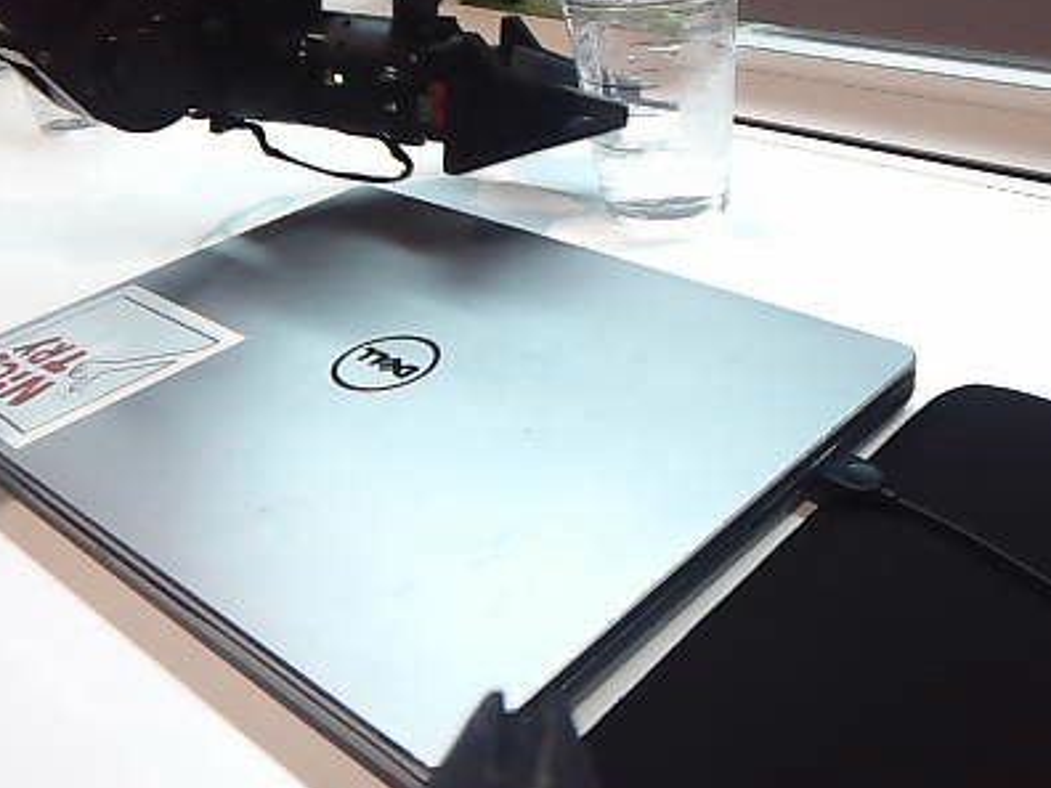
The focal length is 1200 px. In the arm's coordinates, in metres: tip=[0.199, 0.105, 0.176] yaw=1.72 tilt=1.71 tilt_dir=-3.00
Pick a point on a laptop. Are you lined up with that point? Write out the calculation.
Laptop: at (418, 452)
Going straight down, the gripper lands: below the picture
Offset right in the picture ~ -0.077 m
Offset up in the picture ~ 0.263 m
Picture right, in the arm's axes = (cos(yaw), sin(yaw)) = (cos(1.72), sin(1.72)) = (-0.149, 0.989)
Picture up, in the arm's axes = (-sin(yaw), cos(yaw)) = (-0.989, -0.149)
Move = offset right * picture right + offset up * picture up = -0.077 * (-0.149, 0.989) + 0.263 * (-0.989, -0.149) = (-0.249, -0.115) m
Goal = tip + move = (0.199, 0.105) + (-0.249, -0.115) = (-0.050, -0.010) m
Length of the move = sqrt((-0.249)**2 + (-0.115)**2) = 0.274 m
Lined up (within 0.02 m)? 0.274 >= 0.02, so no
